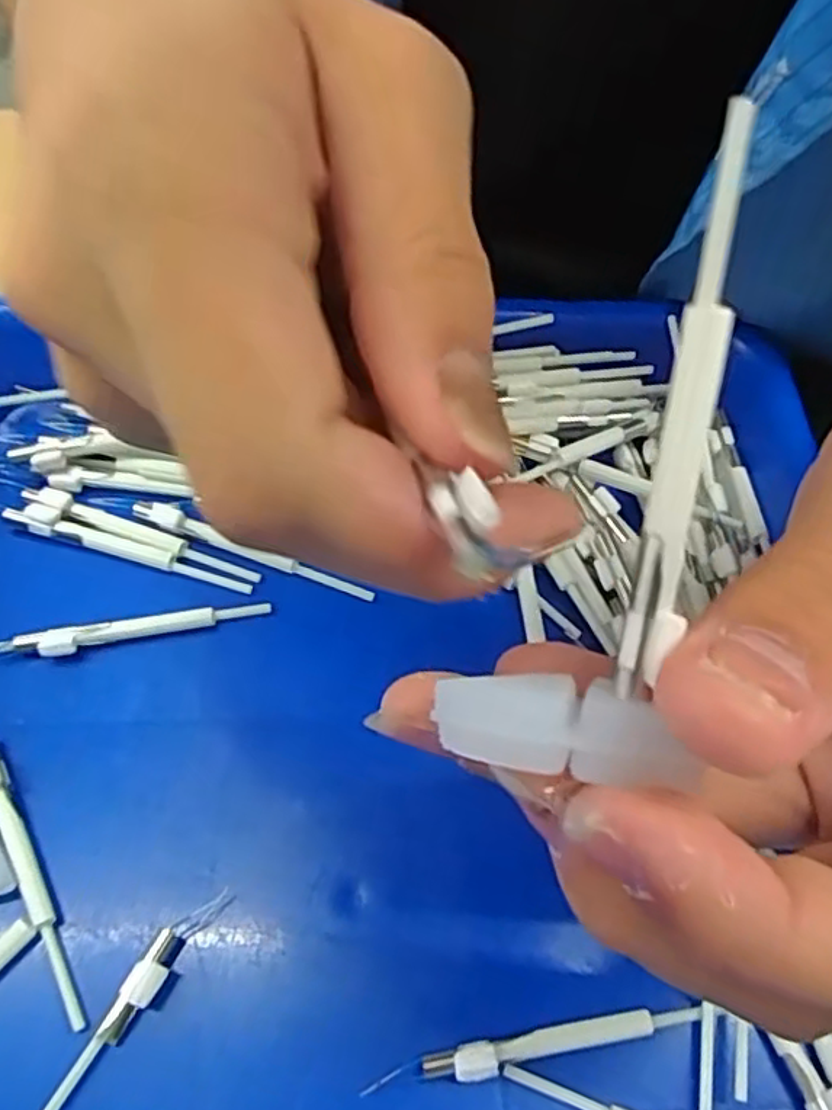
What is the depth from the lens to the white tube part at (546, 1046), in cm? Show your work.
Edge pixels: (368, 1087), (700, 1017)
Physical size across the view: about 6.9 cm
Apparent size = sqrt((700 - 368)^2 + (1087 - 1017)^2) = 339 px
Focal length: about 810 px
Distance from the camera = focal length * physical size / apparent size = 810 * 6.9 / 339 = 16.5 cm
